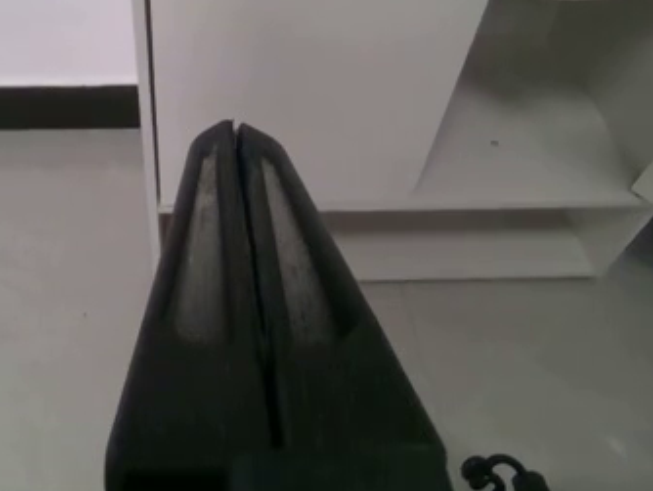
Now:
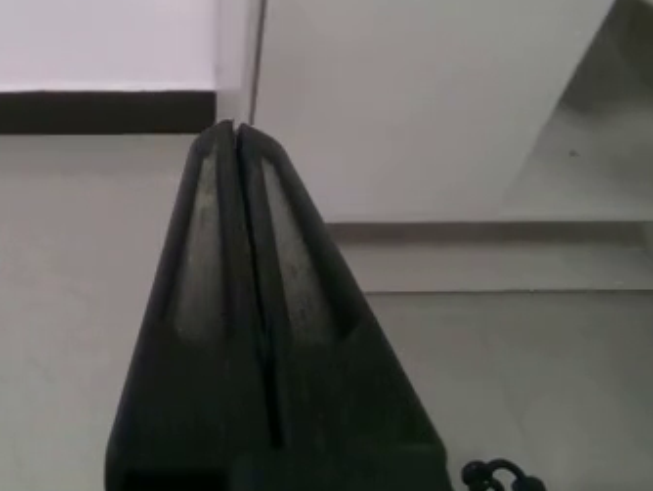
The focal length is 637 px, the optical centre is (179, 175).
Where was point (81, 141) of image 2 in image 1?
[23, 137]
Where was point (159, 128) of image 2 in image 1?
[101, 123]
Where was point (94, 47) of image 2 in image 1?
[30, 43]
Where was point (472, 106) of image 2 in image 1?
[370, 94]
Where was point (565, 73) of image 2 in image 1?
[458, 60]
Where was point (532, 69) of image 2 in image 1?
[424, 57]
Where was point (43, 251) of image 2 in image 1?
out of view
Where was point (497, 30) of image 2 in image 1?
[383, 18]
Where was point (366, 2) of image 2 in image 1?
out of view
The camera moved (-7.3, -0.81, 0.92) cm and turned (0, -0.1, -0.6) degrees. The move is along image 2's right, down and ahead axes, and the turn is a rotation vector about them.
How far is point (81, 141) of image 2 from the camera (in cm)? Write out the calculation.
Match in image 1: (23, 137)
Lens distortion: small
Corrected for the turn = (23, 137) rotated by (0, 0.1, 0.6) degrees = (25, 135)
Shift in x = 25 - 81 = -56 px
Pixels from centre = 25 - 179 = -154 px
Depth = (focal length · move right - pixels from centre · move ahead) / shift = (637 · (-7.3) - (-154) · 0.92) / (-56) = (-4650.1 - (-141.68)) / (-56) = -4508.42 / (-56) = 80.5 cm
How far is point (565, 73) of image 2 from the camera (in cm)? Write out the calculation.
Match in image 1: (458, 60)
Lens distortion: too large to triangulate
Depth ≈ 45.0 cm
